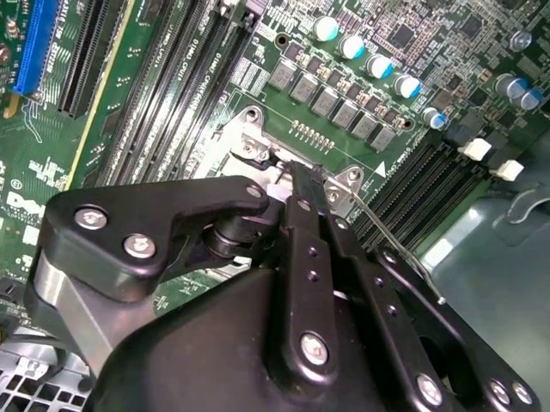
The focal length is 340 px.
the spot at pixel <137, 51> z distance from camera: 12.3 cm
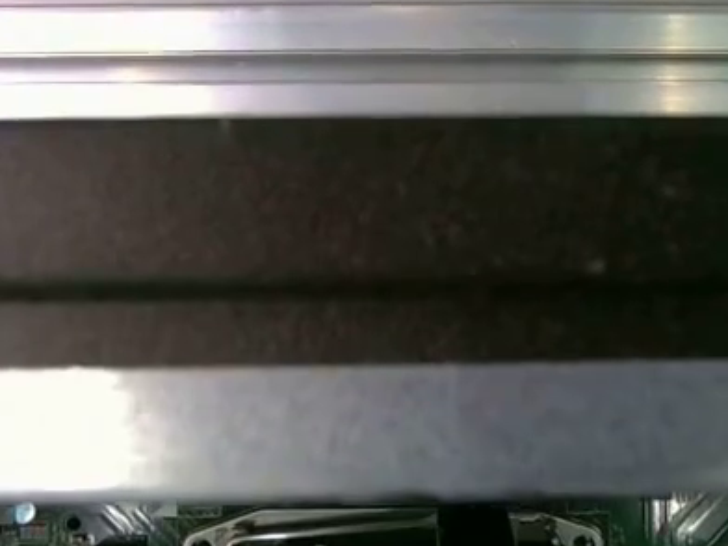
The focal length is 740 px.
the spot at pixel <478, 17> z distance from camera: 20.5 cm
